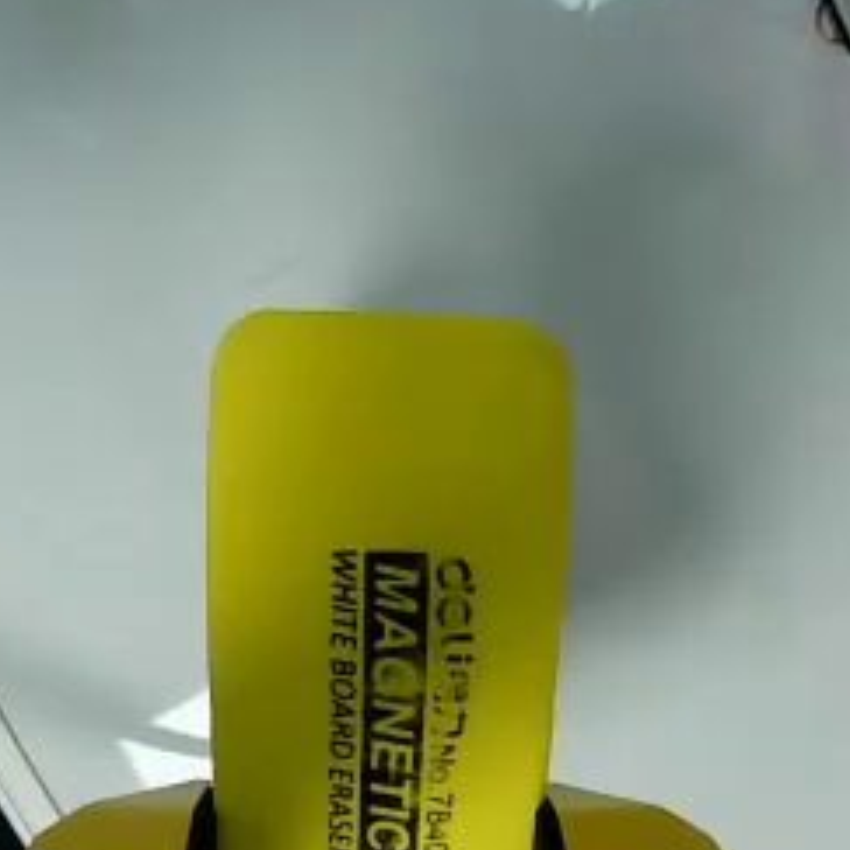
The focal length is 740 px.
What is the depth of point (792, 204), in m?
0.176
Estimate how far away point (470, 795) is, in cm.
9.1
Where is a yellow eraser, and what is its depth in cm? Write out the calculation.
Pixel: (393, 459)
Opposite edges: (211, 664), (554, 664)
Size in pixels = 554 - 211 = 343 px
Actual size ≈ 4.5 cm
Depth = focal length * actual size / size in pixels = 740 * 4.5 / 343 = 9.7 cm
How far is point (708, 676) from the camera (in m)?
0.173
